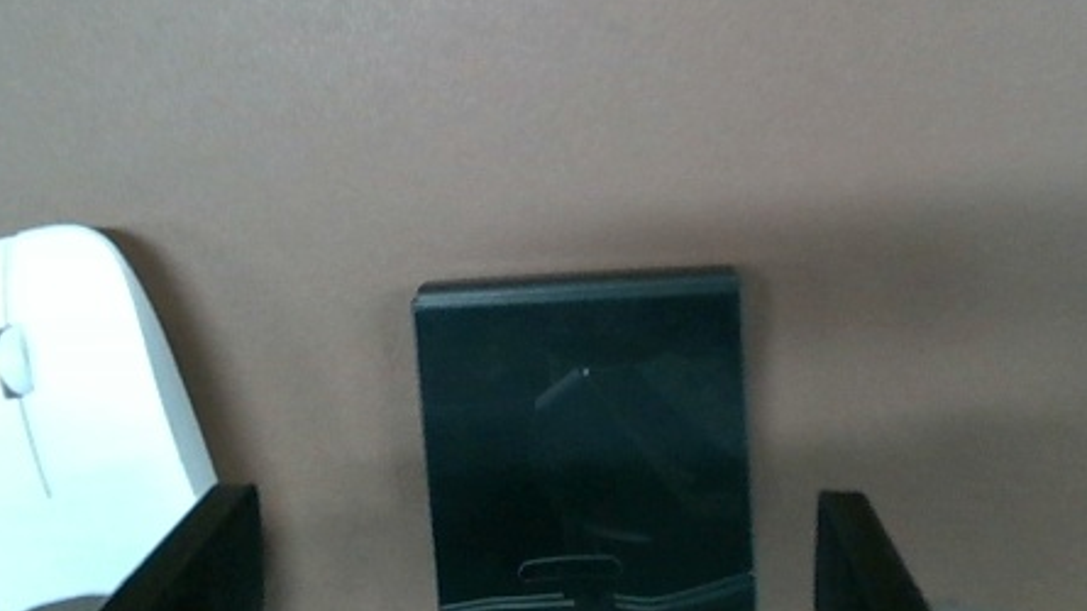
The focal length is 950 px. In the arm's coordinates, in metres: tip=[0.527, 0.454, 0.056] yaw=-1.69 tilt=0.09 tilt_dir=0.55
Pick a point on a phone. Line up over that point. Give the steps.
Phone: pixel (585, 460)
Going straight down, the gripper lands at: (570, 432)
Offset right in the picture ≈ 0.003 m
Offset up in the picture ≈ -0.007 m
Picture right, in the arm's axes = (cos(yaw), sin(yaw)) = (cos(-1.69), sin(-1.69)) = (-0.119, -0.993)
Picture up, in the arm's axes = (-sin(yaw), cos(yaw)) = (0.993, -0.119)
Move = offset right * picture right + offset up * picture up = 0.003 * (-0.119, -0.993) + (-0.007) * (0.993, -0.119) = (-0.007, -0.002) m
Goal = tip + move = (0.527, 0.454) + (-0.007, -0.002) = (0.520, 0.452) m
Distance to move = sqrt((-0.007)^2 + (-0.002)^2) = 0.007 m
Lined up before the move (within 0.02 m)? 0.007 < 0.02, so yes
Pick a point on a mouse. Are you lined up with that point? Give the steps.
Mouse: pixel (54, 424)
Going straight down, the gripper lands at: (570, 432)
Offset right in the picture ≈ -0.109 m
Offset up in the picture ≈ 0.005 m
Picture right, in the arm's axes = (cos(yaw), sin(yaw)) = (cos(-1.69), sin(-1.69)) = (-0.119, -0.993)
Picture up, in the arm's axes = (-sin(yaw), cos(yaw)) = (0.993, -0.119)
Move = offset right * picture right + offset up * picture up = -0.109 * (-0.119, -0.993) + 0.005 * (0.993, -0.119) = (0.018, 0.108) m
Goal = tip + move = (0.527, 0.454) + (0.018, 0.108) = (0.545, 0.562) m
Distance to move = sqrt(0.018^2 + 0.108^2) = 0.109 m
Lined up (within 0.02 m)? 0.109 >= 0.02, so no
